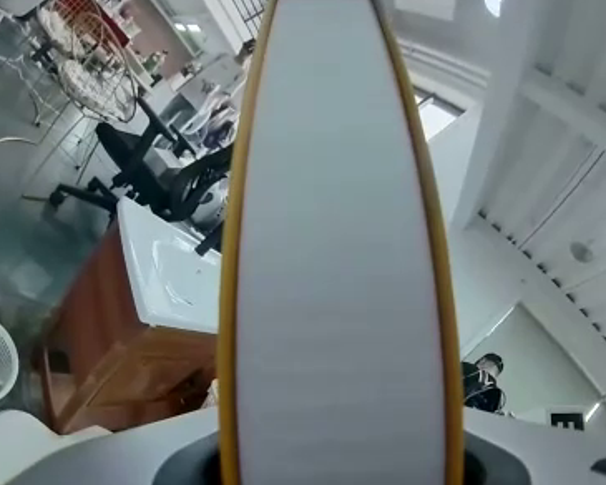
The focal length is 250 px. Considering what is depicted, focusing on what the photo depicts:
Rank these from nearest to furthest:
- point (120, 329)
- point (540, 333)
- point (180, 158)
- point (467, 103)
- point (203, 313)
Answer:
point (120, 329), point (203, 313), point (180, 158), point (540, 333), point (467, 103)

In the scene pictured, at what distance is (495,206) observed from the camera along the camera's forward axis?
2508mm

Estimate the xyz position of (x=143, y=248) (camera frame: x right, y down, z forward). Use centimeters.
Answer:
(-41.2, 0.9, 61.0)

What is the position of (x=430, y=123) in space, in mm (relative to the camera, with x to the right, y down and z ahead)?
(2325, -2298, 4154)

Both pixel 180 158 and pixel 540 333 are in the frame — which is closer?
pixel 180 158

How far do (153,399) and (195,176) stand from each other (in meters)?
0.960

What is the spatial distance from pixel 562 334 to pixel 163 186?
3.970 m

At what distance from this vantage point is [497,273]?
2.513 metres

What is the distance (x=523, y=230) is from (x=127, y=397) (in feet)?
11.525

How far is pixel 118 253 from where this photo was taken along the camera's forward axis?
602mm

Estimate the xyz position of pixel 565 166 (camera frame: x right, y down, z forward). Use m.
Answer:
(2.111, -0.697, 1.381)

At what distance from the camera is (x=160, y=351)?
536 millimetres

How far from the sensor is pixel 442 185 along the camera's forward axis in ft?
10.734

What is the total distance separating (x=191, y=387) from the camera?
727 millimetres

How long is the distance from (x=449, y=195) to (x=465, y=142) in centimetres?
111.5

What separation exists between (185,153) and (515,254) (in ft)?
11.844

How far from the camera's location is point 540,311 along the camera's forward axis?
211.2 centimetres

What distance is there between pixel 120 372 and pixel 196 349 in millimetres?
200

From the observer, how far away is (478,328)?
2.360m

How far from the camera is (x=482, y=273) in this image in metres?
2.592

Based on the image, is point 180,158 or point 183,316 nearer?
point 183,316

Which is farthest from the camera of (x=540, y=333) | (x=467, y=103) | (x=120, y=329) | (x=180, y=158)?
(x=467, y=103)

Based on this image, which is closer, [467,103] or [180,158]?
[180,158]
